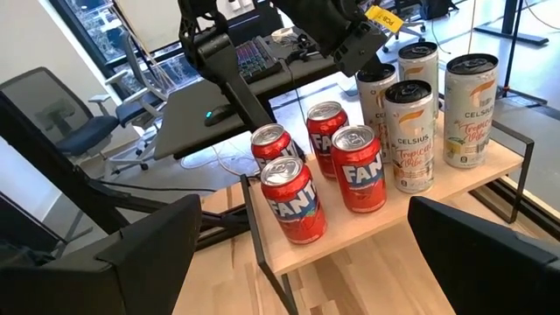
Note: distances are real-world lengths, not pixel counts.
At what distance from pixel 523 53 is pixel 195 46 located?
3.024m

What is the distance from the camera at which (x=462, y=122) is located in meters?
0.375

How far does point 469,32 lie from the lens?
2.978 m

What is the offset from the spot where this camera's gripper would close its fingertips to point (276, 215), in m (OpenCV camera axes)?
(-0.022, 0.057, 0.265)

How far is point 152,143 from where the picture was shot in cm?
317.8

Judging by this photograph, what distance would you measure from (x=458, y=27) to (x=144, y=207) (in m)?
3.708

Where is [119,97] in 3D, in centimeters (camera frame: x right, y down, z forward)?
(-186.2, -68.2, 316.3)

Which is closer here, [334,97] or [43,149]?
[43,149]

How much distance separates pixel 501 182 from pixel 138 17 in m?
3.104

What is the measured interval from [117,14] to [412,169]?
3.110 metres

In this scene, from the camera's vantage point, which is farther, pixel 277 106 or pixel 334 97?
pixel 277 106

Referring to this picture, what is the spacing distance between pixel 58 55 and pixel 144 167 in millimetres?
1377

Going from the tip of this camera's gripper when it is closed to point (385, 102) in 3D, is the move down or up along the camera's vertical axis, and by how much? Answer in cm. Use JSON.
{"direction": "up", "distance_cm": 8.7}

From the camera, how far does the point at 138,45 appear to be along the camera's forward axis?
2.759m

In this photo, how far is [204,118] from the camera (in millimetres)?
1082

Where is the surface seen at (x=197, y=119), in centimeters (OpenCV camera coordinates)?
(-34.0, -15.0, 109.7)

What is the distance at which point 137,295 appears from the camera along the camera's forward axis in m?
0.066

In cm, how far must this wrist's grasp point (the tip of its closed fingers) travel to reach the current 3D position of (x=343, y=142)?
26.3

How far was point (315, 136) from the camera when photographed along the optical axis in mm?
441

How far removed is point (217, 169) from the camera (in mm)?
2447

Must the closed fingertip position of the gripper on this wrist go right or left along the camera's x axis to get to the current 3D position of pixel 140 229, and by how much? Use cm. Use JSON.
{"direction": "left", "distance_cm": 4.9}

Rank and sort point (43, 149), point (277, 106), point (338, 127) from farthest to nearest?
point (277, 106) > point (43, 149) > point (338, 127)

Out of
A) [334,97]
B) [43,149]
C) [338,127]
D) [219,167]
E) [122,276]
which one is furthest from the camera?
[334,97]

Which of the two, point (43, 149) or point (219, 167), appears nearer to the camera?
point (43, 149)

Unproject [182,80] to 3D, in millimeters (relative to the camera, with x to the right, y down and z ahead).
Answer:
(-1139, -858, 3137)

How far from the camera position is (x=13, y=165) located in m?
2.512

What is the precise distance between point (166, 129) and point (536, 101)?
2.353 m
